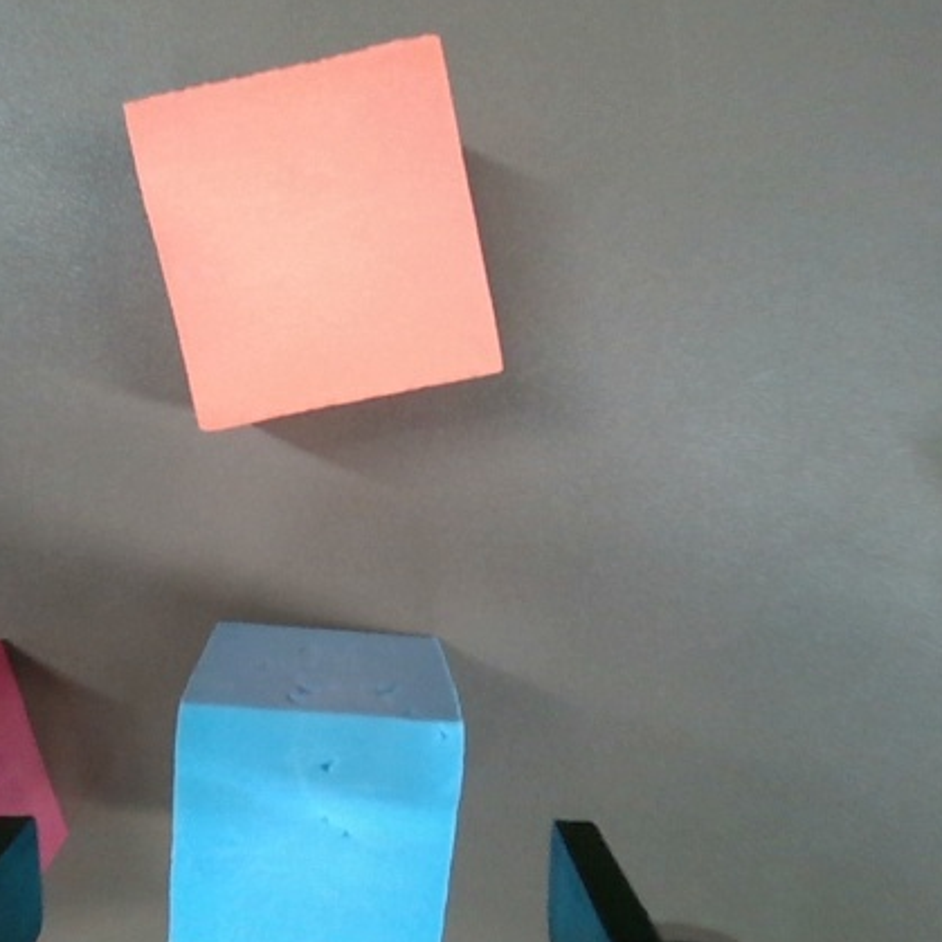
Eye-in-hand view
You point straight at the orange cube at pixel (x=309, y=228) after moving 0.003 metres to the right and 0.120 metres up.
